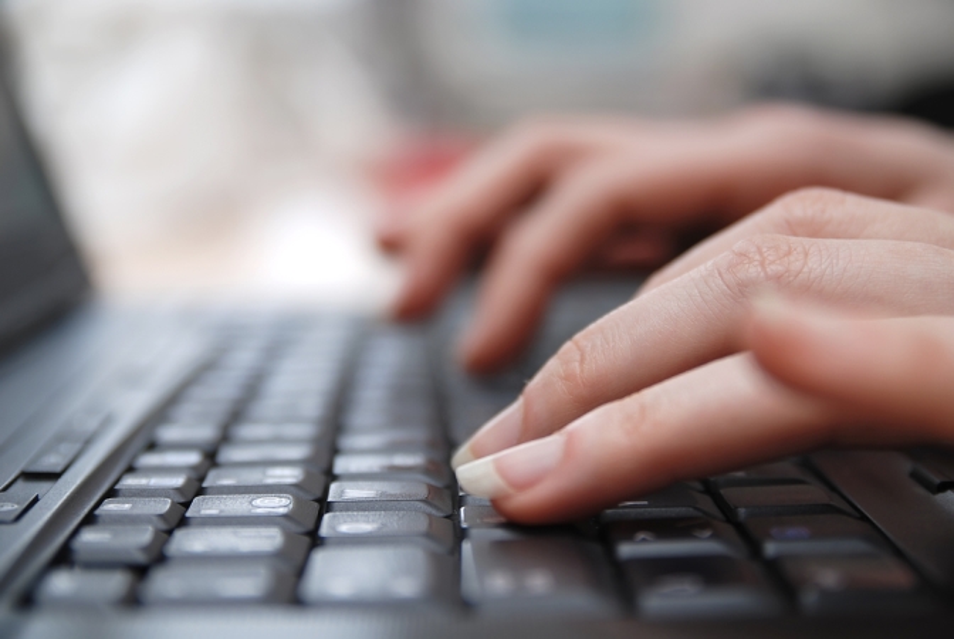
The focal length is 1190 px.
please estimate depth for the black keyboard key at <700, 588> Around 5.0 inches.
